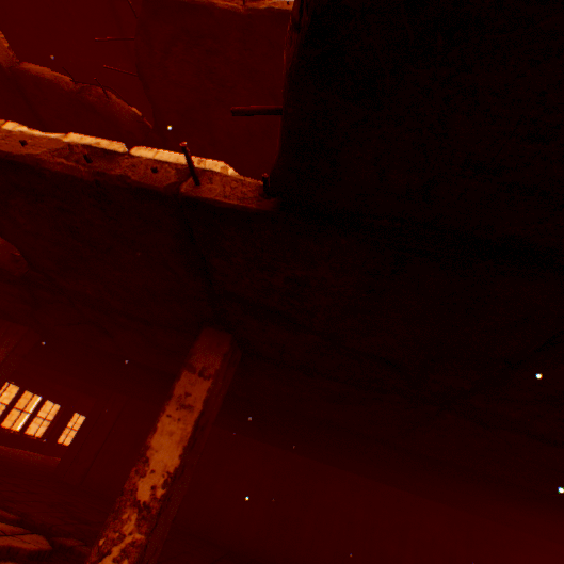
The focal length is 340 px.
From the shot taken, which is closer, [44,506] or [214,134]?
[214,134]

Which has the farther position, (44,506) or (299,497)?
(299,497)

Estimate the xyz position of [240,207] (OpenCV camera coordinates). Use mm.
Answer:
(-252, -454, 2083)

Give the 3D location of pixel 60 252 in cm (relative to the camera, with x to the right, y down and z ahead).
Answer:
(-229, -31, 357)

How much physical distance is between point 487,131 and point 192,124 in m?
5.28

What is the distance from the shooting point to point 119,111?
5.77 meters

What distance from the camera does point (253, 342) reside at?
3.80 metres

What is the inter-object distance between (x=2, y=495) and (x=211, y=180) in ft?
23.5

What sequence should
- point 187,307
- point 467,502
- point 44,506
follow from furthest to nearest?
point 467,502, point 44,506, point 187,307

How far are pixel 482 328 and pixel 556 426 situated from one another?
205 centimetres

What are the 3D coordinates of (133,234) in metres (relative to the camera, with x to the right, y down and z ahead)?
(-1.21, -0.39, 2.81)

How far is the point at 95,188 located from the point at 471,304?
2.68m

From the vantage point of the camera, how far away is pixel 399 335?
265 centimetres

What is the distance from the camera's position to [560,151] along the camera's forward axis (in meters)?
1.07

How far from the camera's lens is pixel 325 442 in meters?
7.33

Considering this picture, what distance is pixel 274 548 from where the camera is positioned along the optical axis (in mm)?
8853

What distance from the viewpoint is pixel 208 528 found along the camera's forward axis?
30.0 feet

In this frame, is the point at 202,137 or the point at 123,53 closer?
the point at 202,137

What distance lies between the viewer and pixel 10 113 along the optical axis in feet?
21.4

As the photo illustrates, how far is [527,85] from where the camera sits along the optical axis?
91cm

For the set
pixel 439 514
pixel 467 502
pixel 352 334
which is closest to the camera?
pixel 352 334

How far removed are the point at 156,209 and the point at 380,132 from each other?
5.74 ft

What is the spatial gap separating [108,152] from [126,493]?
2.81 meters
